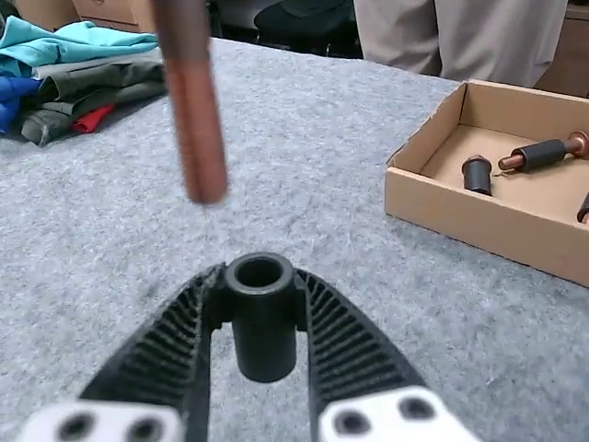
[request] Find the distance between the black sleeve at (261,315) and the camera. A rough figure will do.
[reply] Roughly 12 cm.
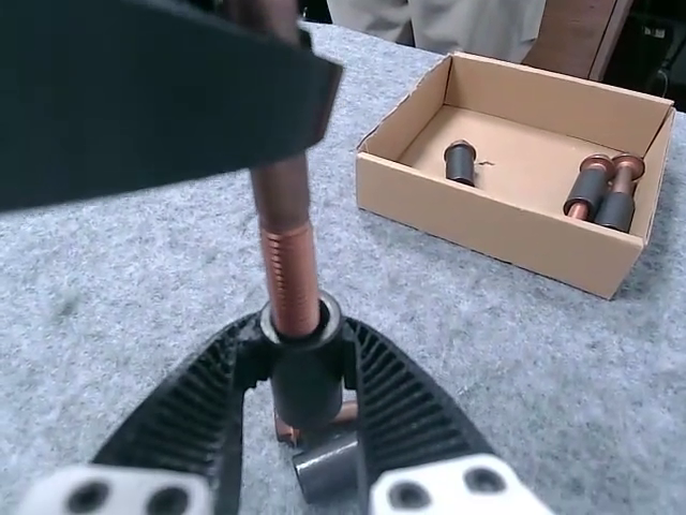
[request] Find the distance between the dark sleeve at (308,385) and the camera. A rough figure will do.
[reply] Roughly 12 cm.
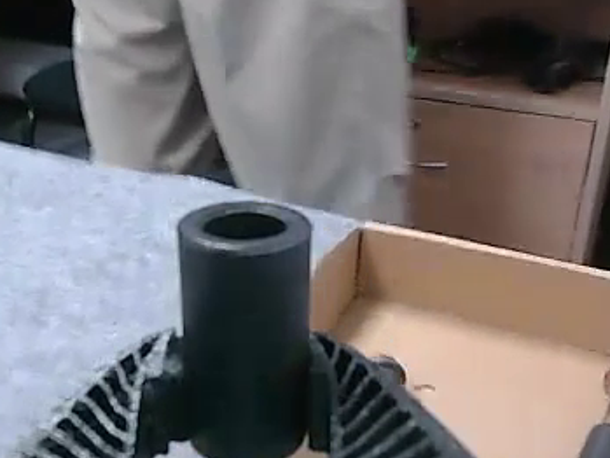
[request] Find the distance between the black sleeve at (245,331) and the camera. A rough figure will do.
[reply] Roughly 11 cm.
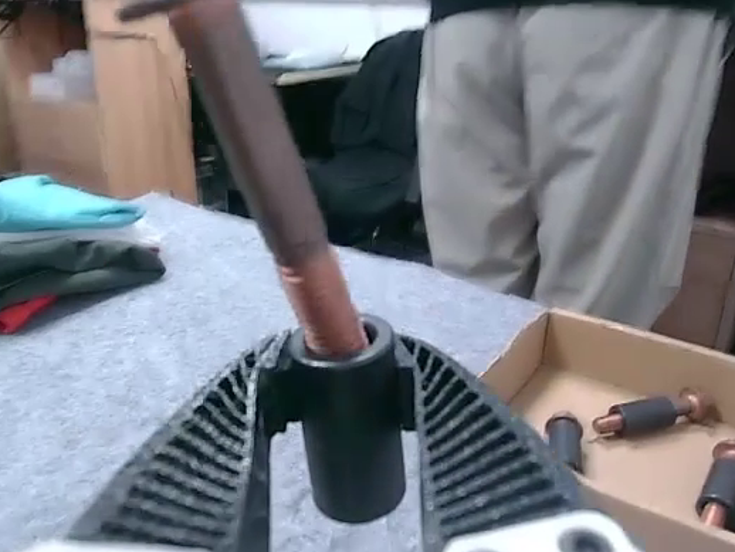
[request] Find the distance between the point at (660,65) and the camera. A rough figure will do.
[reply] Roughly 59 cm.
